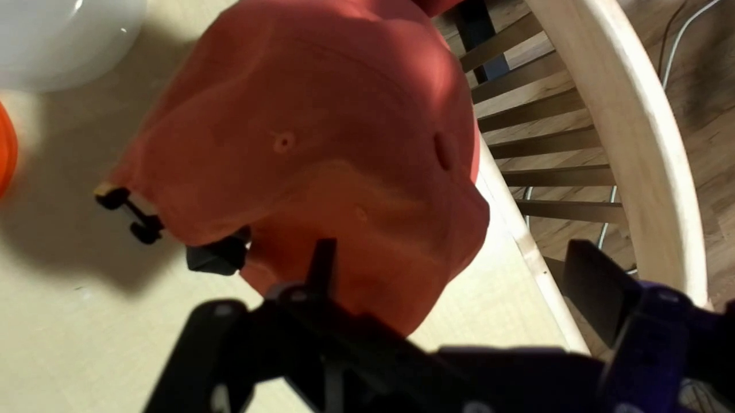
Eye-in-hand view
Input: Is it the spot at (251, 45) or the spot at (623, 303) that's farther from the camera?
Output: spot at (251, 45)
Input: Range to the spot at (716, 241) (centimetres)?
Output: 142.9
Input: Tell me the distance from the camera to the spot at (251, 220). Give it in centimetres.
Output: 15.2
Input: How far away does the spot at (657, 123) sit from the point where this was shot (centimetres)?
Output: 37.6
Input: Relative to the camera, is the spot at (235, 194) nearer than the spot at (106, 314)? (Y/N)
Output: Y.
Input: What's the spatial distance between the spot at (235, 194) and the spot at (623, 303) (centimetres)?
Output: 12.7
